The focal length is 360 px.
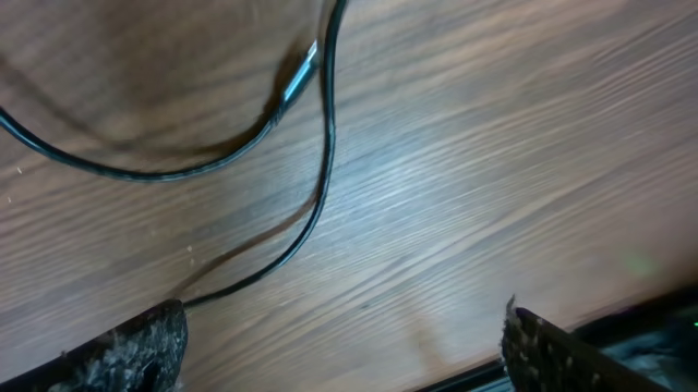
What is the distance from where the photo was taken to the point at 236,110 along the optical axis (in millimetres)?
169

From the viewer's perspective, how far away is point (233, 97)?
16.6 centimetres

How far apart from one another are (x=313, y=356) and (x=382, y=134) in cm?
20.9

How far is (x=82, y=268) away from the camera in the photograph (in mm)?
206

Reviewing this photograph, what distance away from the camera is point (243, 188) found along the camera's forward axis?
0.195 metres

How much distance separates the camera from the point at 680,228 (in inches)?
11.54

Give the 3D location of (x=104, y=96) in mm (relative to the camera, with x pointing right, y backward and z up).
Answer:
(-109, -155, 44)

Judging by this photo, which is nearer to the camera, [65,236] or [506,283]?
[65,236]

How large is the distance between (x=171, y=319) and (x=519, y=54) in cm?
19.0

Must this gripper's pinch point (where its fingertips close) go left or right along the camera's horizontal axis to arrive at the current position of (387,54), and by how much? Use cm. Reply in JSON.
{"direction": "right", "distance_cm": 1.9}

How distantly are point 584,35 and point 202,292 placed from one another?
10.55 inches

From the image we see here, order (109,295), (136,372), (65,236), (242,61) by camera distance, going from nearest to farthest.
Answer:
(136,372), (242,61), (65,236), (109,295)

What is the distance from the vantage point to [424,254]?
0.253m

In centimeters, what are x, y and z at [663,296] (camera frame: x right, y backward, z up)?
(31.8, -35.6, -10.2)

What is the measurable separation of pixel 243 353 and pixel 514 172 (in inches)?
9.55

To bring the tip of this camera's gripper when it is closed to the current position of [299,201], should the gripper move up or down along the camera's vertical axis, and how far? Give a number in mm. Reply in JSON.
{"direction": "up", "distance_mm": 31}

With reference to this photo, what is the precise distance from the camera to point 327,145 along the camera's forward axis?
0.189 m

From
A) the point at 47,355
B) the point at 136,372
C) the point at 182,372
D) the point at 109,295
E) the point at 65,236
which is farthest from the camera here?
the point at 182,372

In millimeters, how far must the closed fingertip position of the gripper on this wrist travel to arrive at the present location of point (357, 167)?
117

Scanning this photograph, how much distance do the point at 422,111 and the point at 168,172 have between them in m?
0.136

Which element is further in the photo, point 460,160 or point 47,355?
point 47,355

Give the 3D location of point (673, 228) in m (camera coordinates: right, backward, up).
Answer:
(0.269, -0.291, -0.026)

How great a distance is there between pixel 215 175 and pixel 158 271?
8.0 cm

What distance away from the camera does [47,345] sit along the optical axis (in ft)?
0.777

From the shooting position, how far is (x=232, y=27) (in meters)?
0.149

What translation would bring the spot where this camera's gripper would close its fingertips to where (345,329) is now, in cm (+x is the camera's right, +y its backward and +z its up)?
(-0.3, -19.3, -7.4)

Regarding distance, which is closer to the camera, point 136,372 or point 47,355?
point 136,372
